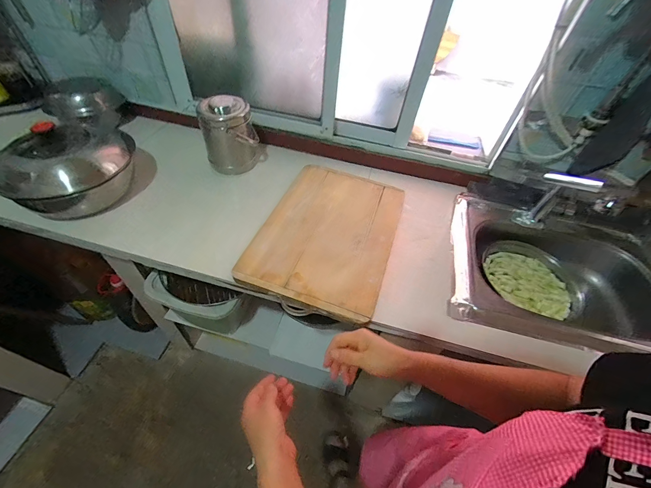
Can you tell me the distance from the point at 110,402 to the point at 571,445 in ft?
4.940

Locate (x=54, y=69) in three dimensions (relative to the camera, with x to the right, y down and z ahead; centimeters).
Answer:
(-100.5, -64.7, 108.5)

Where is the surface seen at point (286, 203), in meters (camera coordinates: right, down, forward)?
(-0.115, -0.117, 0.857)

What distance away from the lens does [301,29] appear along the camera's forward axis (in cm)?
82.7

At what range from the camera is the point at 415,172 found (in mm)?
1041

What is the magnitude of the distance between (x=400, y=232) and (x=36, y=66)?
1514 millimetres

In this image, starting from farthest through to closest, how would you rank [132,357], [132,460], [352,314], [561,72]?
[132,357] > [132,460] > [561,72] > [352,314]

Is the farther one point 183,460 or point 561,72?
point 183,460

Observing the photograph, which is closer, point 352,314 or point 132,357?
point 352,314

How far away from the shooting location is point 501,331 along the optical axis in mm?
660

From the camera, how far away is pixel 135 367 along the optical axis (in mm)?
1287

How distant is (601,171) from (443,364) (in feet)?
2.943

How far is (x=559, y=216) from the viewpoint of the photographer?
0.906 metres

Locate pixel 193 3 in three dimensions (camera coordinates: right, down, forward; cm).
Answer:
(-38.6, -70.2, 85.4)

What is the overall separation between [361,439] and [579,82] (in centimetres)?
134.5

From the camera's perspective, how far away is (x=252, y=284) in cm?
66.4

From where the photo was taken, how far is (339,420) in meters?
1.181

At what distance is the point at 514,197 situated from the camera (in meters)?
1.011

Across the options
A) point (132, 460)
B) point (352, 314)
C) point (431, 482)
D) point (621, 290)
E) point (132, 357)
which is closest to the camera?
point (431, 482)

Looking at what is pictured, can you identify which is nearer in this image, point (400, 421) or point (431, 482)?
point (431, 482)

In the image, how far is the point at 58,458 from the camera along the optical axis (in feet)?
3.383

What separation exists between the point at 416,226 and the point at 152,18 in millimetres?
1023

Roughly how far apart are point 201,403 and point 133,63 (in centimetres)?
134.3
